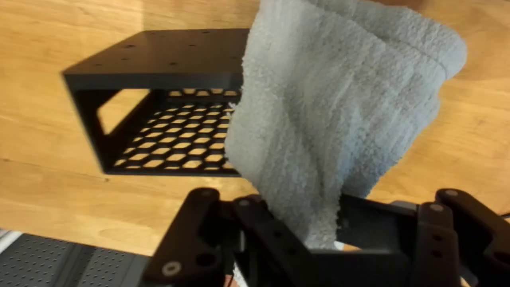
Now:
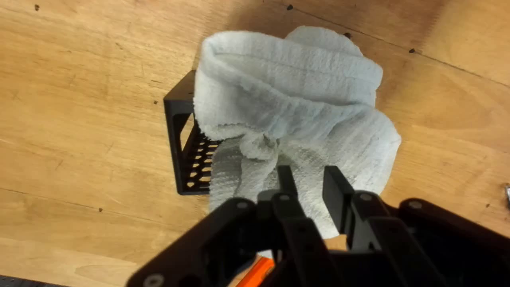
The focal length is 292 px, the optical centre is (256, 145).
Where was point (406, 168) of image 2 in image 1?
[429, 129]
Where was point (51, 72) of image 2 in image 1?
[27, 46]
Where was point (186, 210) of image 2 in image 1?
[187, 179]
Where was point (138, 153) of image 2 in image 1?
hidden
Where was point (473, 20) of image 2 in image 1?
out of view
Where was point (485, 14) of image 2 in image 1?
out of view
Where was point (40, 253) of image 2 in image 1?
[65, 217]
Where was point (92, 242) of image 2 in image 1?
[106, 208]
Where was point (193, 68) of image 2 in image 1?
[167, 29]
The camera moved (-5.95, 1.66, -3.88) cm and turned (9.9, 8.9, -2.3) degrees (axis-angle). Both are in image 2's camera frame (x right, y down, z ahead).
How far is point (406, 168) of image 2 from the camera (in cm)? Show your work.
Same point in image 1: (429, 129)
Lens distortion: small
With the camera's turn undone = (429, 129) rotated by (-9.9, -8.9, 2.3) degrees = (373, 185)
Parallax in x = 373 - 406 = -33 px
Pixels from centre = 373 - 256 = 117 px
Depth = (focal length * move right - pixels from centre * move ahead) / parallax = (292 * (-5.95) - 117 * (-3.88)) / (-33) = (-1737.4 - (-453.96)) / (-33) = -1283.44 / (-33) = 38.9 cm
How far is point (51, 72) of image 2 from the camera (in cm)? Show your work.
Same point in image 1: (27, 46)
Lens distortion: small
With the camera's turn undone = (27, 46) rotated by (-9.9, -8.9, 2.3) degrees = (-39, 79)
Parallax in x = -39 - 51 = -90 px
Pixels from centre = -39 - 256 = -295 px
Depth = (focal length * move right - pixels from centre * move ahead) / parallax = (292 * (-5.95) - (-295) * (-3.88)) / (-90) = (-1737.4 - 1144.6) / (-90) = -2882 / (-90) = 32.0 cm
